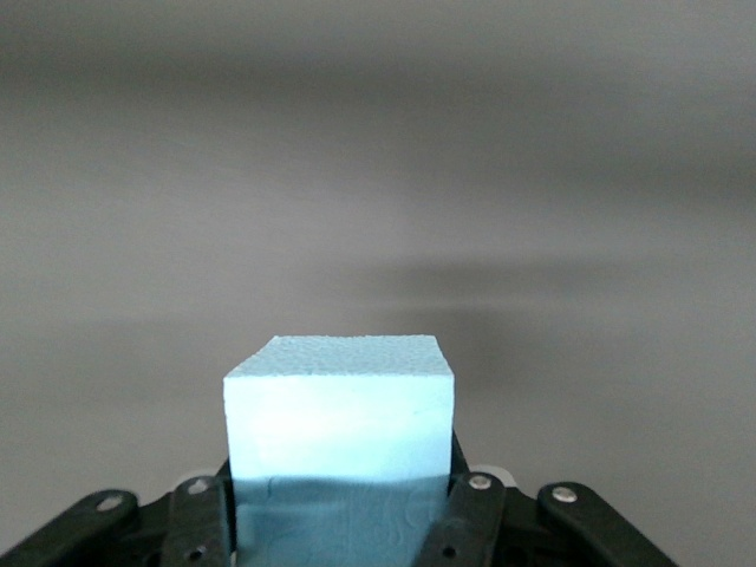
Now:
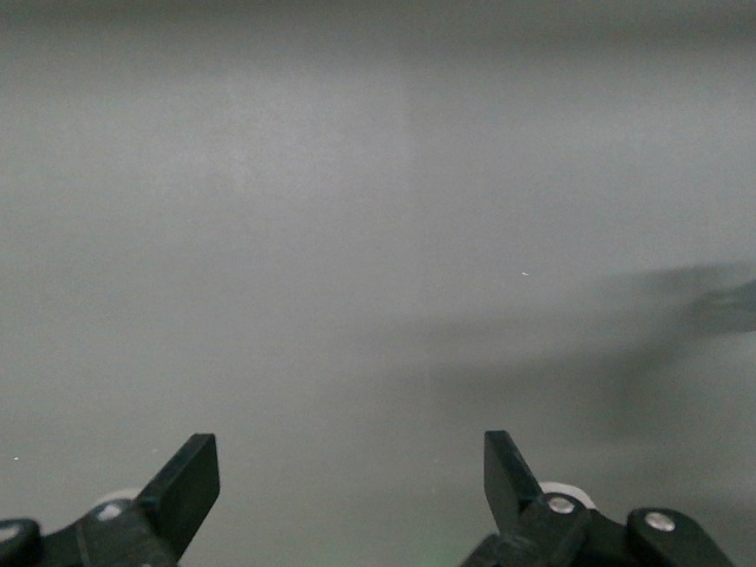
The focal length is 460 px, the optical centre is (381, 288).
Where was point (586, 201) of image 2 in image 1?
[646, 410]
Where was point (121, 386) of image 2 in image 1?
out of view
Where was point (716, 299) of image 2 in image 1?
out of view
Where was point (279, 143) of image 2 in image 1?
[192, 293]
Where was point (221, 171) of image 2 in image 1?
[100, 327]
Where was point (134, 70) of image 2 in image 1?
out of view
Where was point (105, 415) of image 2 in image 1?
out of view
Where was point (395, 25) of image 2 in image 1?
[386, 132]
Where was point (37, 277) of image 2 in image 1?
out of view
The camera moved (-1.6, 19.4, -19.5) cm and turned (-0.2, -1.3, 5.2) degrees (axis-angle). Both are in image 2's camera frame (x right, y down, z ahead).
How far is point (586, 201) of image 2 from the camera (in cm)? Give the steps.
Match in image 1: (646, 410)
Lens distortion: small
With the camera's turn undone = (646, 410) rotated by (0.2, 1.3, -5.2) degrees = (670, 385)
Shift in y = 385 - 201 = 184 px
Pixels from centre = 385 - 288 = 97 px
Depth = (focal length · move down - pixels from centre · move ahead) / shift = (460 · 19.4 - 97 · (-19.5)) / 184 = (8924 - (-1891.5)) / 184 = 10815.5 / 184 = 58.8 cm
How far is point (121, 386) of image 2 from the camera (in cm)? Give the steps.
Match in image 1: out of view, so can't triangulate
Depth by eye ≈ 60.4 cm
